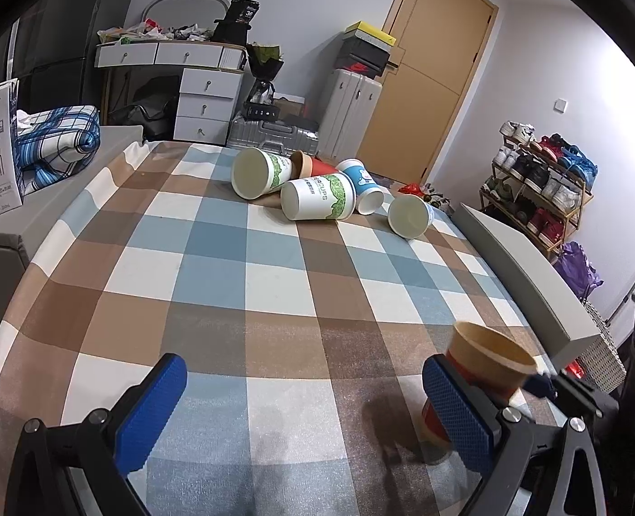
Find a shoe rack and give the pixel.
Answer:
(539, 186)

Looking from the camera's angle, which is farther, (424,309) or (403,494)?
(424,309)

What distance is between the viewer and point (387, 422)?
0.583 ft

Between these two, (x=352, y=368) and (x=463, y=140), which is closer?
(x=352, y=368)

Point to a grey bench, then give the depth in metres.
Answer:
(526, 267), 0.453 metres

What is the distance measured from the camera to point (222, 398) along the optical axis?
156 mm

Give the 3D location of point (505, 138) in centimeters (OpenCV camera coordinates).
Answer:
(119.9, -78.4, 136.3)

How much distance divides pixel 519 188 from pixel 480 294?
1.50 m

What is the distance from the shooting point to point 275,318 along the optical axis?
0.740 ft

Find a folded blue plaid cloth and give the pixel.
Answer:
(55, 140)

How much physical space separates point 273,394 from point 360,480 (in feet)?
0.28

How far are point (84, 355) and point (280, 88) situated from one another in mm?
2071

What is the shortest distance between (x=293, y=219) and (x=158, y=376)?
0.940 ft

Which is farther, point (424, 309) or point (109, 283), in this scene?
point (424, 309)

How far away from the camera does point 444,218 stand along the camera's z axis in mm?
625

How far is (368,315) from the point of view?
267 millimetres

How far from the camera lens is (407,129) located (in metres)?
2.08

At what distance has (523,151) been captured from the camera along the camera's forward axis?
1.21m

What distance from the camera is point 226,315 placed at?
21.0cm

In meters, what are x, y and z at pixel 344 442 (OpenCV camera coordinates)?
(0.019, 0.123, 0.157)
